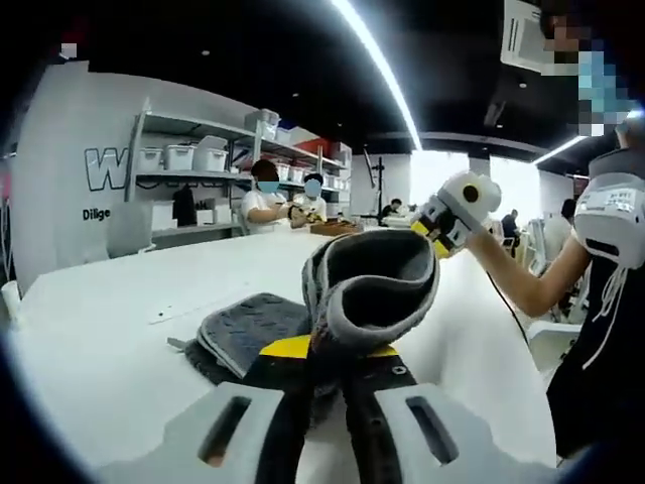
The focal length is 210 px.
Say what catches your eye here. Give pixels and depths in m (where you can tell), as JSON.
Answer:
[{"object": "grey towel", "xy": [247, 328], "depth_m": 0.252}, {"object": "broad white table", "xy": [121, 332]}]

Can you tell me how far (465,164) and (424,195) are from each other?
1572 mm

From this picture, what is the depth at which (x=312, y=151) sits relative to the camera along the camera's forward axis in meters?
4.349

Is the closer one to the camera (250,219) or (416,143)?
(250,219)

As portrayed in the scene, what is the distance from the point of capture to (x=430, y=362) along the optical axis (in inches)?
8.94

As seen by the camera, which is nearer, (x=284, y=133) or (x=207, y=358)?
(x=207, y=358)

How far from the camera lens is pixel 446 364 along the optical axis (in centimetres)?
21.7

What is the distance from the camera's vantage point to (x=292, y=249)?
0.879m

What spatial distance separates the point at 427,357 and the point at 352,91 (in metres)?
3.686

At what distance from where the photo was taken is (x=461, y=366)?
0.206 metres

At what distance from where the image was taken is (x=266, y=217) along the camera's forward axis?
1457 millimetres

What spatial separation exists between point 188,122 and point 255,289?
214.1 cm

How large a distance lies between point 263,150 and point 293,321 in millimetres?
3299

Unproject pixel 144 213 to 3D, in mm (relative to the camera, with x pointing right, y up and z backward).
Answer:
(-1383, 220, -1179)

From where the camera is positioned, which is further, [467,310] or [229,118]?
[229,118]

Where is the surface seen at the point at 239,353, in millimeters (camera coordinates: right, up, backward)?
(-96, -123, -200)

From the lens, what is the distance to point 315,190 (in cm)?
234.0

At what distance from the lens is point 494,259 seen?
0.285m
